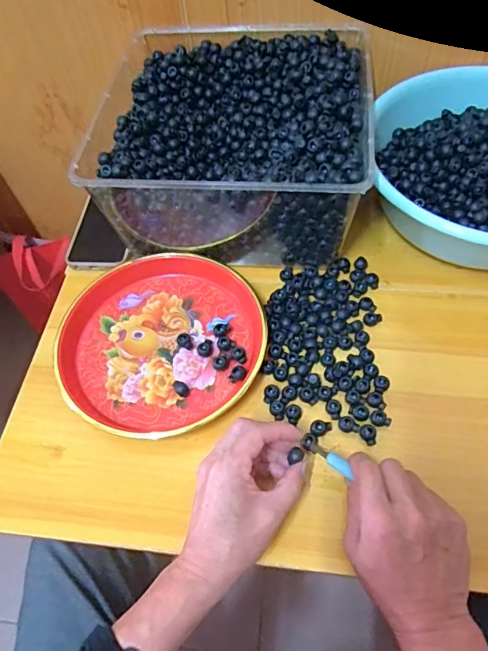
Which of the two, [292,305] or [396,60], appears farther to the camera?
[396,60]

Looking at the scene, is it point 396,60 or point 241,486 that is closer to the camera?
point 241,486

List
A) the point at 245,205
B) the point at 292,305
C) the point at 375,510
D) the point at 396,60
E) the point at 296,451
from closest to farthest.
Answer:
the point at 375,510 → the point at 296,451 → the point at 245,205 → the point at 292,305 → the point at 396,60

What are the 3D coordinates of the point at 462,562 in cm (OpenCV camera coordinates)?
(16.6, 18.0, 36.0)

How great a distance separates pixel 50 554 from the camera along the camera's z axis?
1.741 ft

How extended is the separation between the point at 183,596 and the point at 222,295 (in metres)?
0.302

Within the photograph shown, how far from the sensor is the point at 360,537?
1.191 ft

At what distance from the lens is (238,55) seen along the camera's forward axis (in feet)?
1.840

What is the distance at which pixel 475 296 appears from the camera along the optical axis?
0.515 metres

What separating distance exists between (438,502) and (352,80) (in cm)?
43.1

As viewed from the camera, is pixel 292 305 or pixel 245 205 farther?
pixel 292 305

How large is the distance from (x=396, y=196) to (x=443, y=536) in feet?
1.053

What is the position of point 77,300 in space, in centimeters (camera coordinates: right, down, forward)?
(-18.4, -2.7, 52.2)

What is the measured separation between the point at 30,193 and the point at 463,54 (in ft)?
2.323

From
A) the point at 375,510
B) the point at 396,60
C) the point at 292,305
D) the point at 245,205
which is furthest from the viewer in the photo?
the point at 396,60

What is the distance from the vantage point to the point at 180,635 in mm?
333

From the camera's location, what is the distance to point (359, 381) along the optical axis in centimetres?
46.9

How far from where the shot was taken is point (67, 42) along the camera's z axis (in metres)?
0.597

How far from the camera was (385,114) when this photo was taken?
549 mm

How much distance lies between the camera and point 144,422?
46.9 centimetres

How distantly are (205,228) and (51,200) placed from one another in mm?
482

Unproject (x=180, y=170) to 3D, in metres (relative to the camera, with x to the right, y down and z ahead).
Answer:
(-0.072, -0.176, 0.537)

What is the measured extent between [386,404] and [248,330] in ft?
0.528
